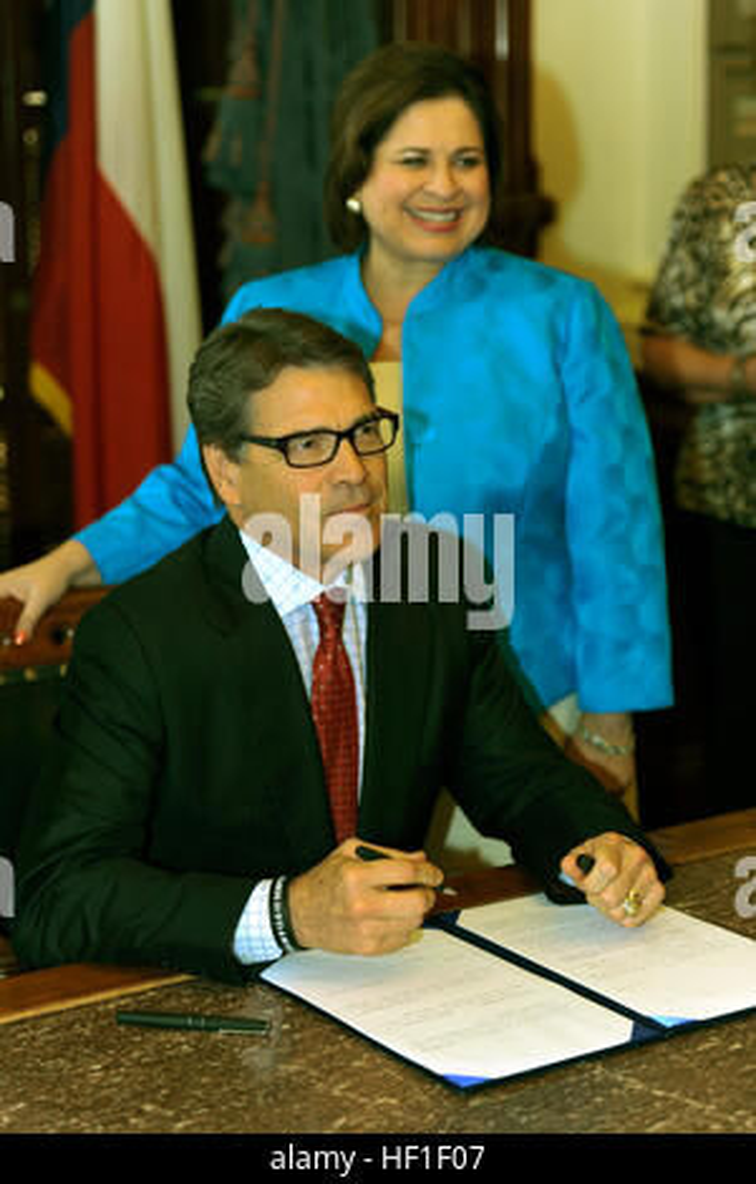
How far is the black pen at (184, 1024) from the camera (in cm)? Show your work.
Opposite edges: (116, 1018), (270, 1026)
Physical span across the line of sight ≈ 14.4 cm
Apparent span = √((270 − 116)² + (1026 − 1018)²) = 154 px
Focal length ≈ 1830 px
Distance = focal length × physical span / apparent span = 1830 × 14.4 / 154 = 171.1 cm
